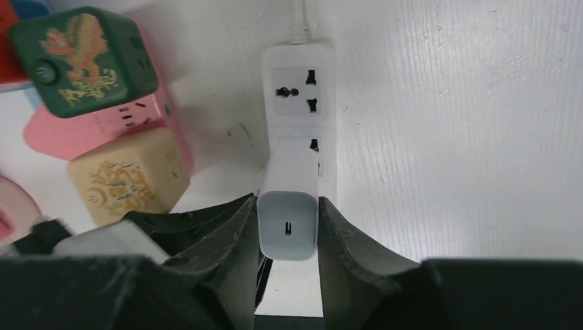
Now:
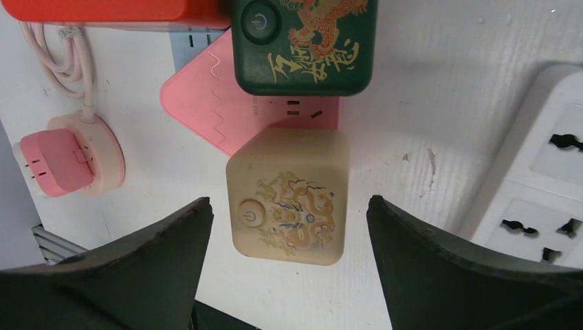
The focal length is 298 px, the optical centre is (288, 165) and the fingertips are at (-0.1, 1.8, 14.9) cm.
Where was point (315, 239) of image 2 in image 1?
[143, 201]
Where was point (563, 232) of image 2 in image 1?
[312, 148]
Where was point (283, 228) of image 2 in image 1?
[120, 201]
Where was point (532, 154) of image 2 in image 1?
[271, 105]
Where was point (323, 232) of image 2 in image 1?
[146, 195]
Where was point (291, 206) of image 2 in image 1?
[118, 183]
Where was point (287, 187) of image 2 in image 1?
[109, 171]
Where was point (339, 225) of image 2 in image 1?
[155, 186]
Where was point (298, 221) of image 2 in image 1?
[127, 192]
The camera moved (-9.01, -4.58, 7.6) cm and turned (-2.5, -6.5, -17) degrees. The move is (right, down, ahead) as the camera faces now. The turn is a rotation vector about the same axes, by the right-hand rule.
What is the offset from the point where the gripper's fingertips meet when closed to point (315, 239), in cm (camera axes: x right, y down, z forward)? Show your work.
In image 1: (143, 201)
Lens distortion: small
Corrected for the turn = (143, 201) rotated by (2.5, 6.5, 17) degrees = (180, 150)
Parallax in x = 180 - 315 = -135 px
Pixels from centre = 180 - 288 = -108 px
Depth = (focal length * move right - pixels from centre * move ahead) / parallax = (298 * (-9.01) - (-108) * 7.6) / (-135) = (-2684.98 - (-820.8)) / (-135) = -1864.18 / (-135) = 13.8 cm
Right of the camera = (x - centre x) * depth / focal length = (315 - 288) * 13.8 / 298 = 1.3 cm
Down from the camera = (y - centre y) * depth / focal length = (239 - 165) * 13.8 / 298 = 3.4 cm
From the fingertips = (right, down, depth) - fingertips = (1.3, 3.4, 13.8) - (-0.1, 1.8, 14.9) = (1.4, 1.6, -1.1) cm
Is that point where the fingertips would close? yes
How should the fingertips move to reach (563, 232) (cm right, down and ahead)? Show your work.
In image 1: (312, 148)
Lens distortion: small
Corrected for the turn = (312, 148) rotated by (2.5, 6.5, 17) degrees = (352, 148)
Parallax in x = 352 - 563 = -211 px
Pixels from centre = 352 - 288 = 64 px
Depth = (focal length * move right - pixels from centre * move ahead) / parallax = (298 * (-9.01) - 64 * 7.6) / (-211) = (-2684.98 - 486.4) / (-211) = -3171.38 / (-211) = 15.0 cm
Right of the camera ≈ 14.2 cm
Down from the camera ≈ 3.5 cm
From the fingertips = (right, down, depth) - fingertips = (14.2, 3.5, 15.0) - (-0.1, 1.8, 14.9) = (14.3, 1.7, 0.1) cm
Is that point where the fingertips would close? no
